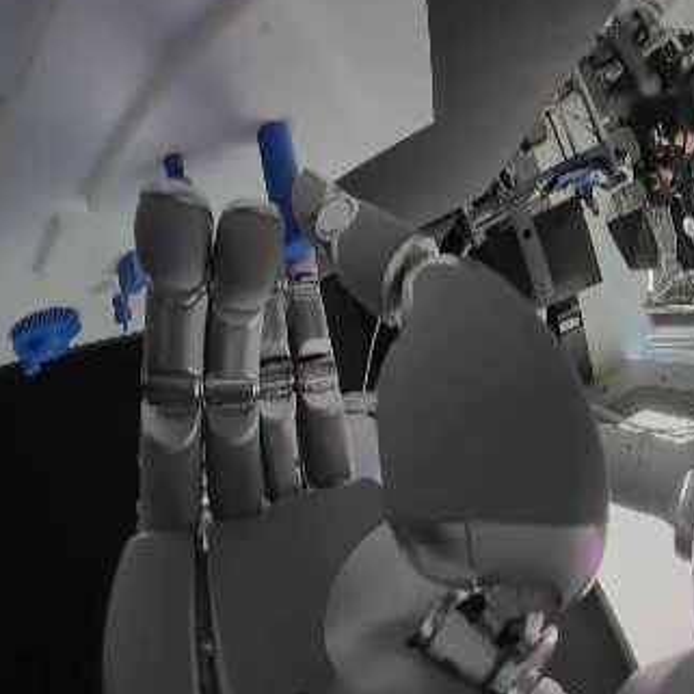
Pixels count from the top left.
- the blue peg at (279,176) depth (metres): 0.11
- true distance the blue peg at (279,176) to the surface at (273,7) (metres): 0.05
- further back: the surface at (273,7) or the surface at (431,163): surface at (431,163)
- the surface at (208,14) distance from the surface at (608,342) (metres): 3.68
- camera-to-surface at (148,89) distance (metres): 0.07
- the surface at (202,50) → the surface at (431,163) length (metres): 0.26
- the surface at (608,342) distance to camera (metres): 2.38
- range the surface at (148,89) to the surface at (407,199) (metres): 0.35
